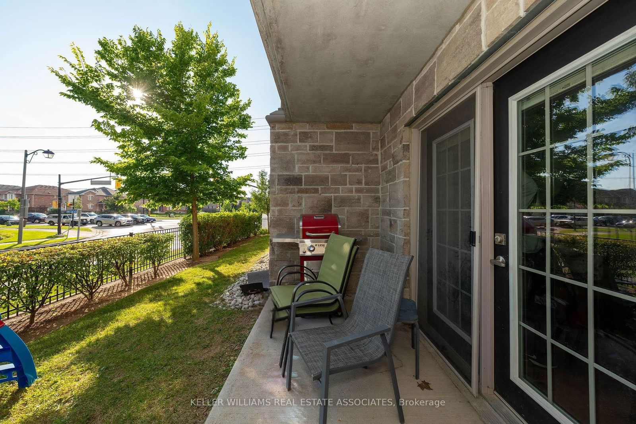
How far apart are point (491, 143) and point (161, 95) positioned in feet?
22.4

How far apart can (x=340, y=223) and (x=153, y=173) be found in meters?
4.89

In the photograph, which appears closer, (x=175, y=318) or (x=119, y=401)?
(x=119, y=401)

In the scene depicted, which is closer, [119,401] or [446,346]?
[119,401]

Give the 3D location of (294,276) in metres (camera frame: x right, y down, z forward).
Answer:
(-0.35, 0.97, 3.57)

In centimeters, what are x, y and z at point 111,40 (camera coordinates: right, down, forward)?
(-462, -383, 536)

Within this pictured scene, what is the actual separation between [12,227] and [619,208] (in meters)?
33.1

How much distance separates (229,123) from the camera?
6.29m

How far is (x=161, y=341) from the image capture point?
2484mm

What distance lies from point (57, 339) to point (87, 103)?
496 centimetres

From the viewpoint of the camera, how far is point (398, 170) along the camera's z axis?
9.12 ft

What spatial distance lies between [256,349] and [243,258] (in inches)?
180

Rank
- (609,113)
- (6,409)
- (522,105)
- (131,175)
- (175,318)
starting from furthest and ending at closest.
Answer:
1. (131,175)
2. (175,318)
3. (6,409)
4. (522,105)
5. (609,113)

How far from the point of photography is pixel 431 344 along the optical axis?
7.45ft

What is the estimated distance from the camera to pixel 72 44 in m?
5.06

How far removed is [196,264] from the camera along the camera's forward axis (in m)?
6.30

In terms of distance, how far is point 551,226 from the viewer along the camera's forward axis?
1.20 meters

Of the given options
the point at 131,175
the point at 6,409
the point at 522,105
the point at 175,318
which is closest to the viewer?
the point at 522,105

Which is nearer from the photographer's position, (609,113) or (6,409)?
(609,113)

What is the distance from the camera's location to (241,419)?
1.50m

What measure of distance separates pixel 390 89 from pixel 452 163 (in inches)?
42.5

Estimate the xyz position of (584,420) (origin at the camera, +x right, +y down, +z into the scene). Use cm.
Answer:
(117, 91, 105)

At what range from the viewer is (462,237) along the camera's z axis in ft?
5.98
